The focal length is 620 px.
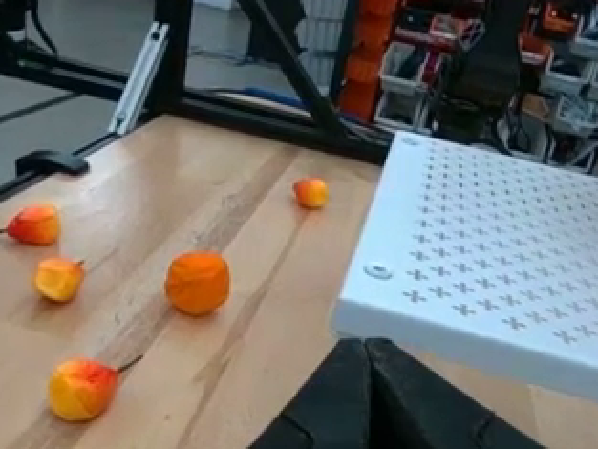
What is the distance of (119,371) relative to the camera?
34.1 centimetres

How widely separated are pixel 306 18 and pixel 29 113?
4.884 feet

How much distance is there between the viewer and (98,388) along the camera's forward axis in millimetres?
300

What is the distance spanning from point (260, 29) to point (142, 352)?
49.0 centimetres

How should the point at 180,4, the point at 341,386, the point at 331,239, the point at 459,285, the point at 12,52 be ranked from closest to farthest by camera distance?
the point at 341,386
the point at 459,285
the point at 331,239
the point at 180,4
the point at 12,52

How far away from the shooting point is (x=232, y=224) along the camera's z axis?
0.540 metres

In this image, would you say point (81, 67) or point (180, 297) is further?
point (81, 67)

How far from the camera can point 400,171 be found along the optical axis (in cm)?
31.0

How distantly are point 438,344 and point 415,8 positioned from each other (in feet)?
9.589

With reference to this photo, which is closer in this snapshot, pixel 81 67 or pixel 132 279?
pixel 132 279

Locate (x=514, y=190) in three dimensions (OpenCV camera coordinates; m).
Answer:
(0.110, -0.017, 0.315)

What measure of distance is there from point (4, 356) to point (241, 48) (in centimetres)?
528.2

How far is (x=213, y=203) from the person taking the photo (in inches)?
22.64

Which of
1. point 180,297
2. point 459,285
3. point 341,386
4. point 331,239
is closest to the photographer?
point 341,386

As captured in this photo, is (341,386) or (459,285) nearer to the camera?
(341,386)

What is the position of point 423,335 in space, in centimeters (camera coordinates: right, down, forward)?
(3.7, 3.3, 18.4)

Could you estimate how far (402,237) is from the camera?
23.5 centimetres

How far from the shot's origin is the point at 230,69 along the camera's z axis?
15.903 ft

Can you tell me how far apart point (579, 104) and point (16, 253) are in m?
2.323

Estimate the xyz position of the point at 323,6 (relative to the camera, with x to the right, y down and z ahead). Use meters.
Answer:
(0.120, -1.048, 3.031)

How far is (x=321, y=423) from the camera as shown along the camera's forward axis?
0.232ft

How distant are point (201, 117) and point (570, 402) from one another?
0.568 m

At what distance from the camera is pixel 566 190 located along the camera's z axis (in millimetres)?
332
